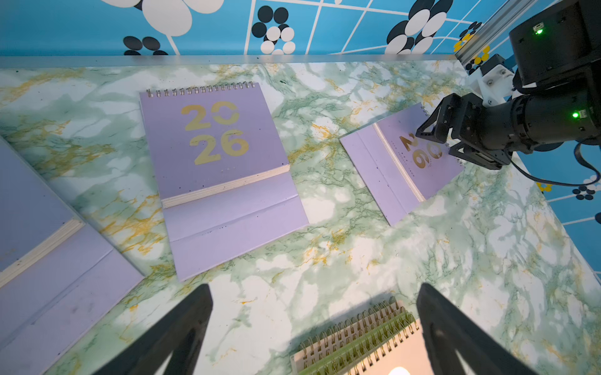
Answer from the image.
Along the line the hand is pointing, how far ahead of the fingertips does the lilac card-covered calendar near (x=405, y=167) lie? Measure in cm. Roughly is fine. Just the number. 28
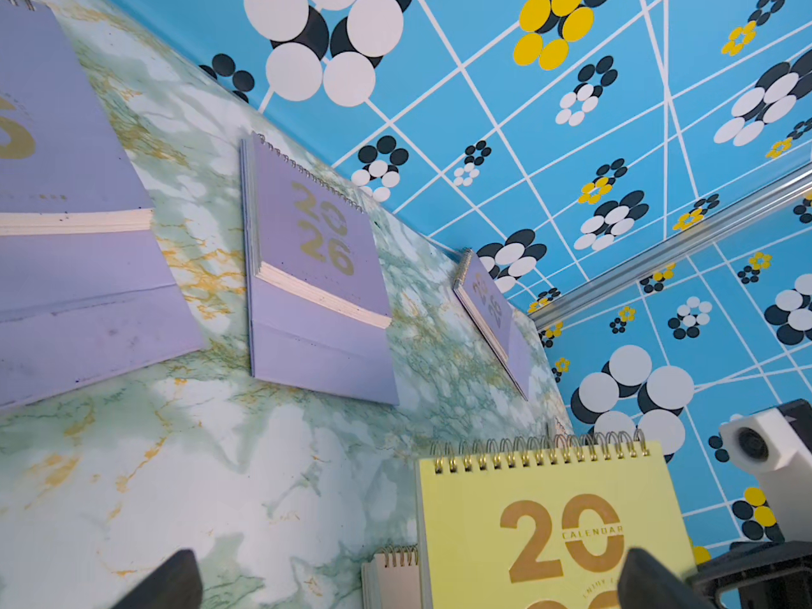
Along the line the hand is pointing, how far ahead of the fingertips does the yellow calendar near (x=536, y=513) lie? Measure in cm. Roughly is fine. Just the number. 10
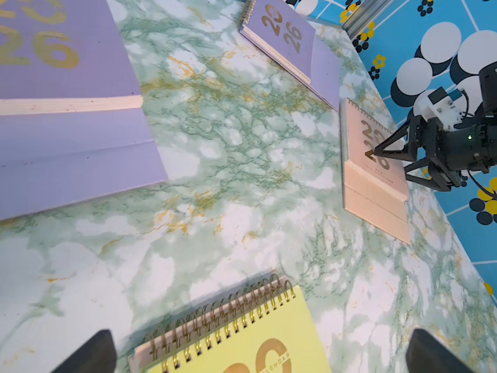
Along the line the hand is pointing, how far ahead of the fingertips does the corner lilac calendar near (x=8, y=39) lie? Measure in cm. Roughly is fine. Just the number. 19
